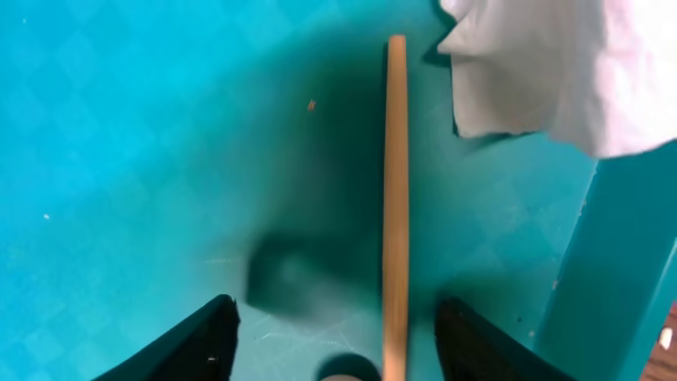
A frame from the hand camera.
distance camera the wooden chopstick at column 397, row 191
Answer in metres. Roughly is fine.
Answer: 0.09 metres.
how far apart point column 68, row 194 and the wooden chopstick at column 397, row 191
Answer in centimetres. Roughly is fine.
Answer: 10 centimetres.
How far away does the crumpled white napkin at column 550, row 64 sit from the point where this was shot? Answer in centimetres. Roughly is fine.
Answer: 6 centimetres.
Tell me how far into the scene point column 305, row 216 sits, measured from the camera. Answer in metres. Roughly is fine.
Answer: 0.10 metres.
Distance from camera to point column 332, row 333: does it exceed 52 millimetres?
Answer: Yes.
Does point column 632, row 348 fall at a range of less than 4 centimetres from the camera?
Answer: No.
